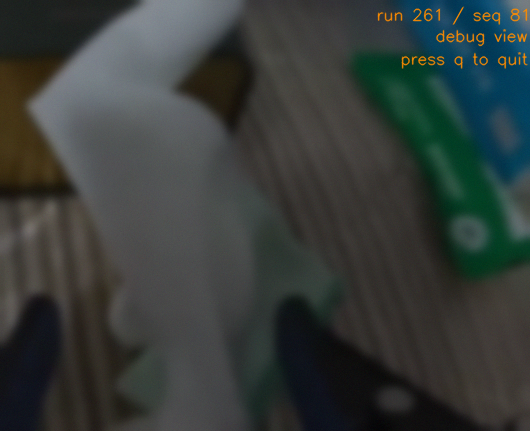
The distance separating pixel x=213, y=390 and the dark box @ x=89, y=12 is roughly 3.8 inches.
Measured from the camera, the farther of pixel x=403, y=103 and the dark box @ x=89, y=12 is pixel x=403, y=103.
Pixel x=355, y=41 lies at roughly 9.9 inches from the camera.
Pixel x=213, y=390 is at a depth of 4.1 inches.
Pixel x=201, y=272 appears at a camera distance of 4.1 inches.
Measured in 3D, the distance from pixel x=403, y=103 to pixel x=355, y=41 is 2.0 inches.
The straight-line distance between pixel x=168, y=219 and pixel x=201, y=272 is 0.5 inches.
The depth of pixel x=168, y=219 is 4.0 inches.
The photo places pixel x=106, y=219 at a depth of 4.0 inches.
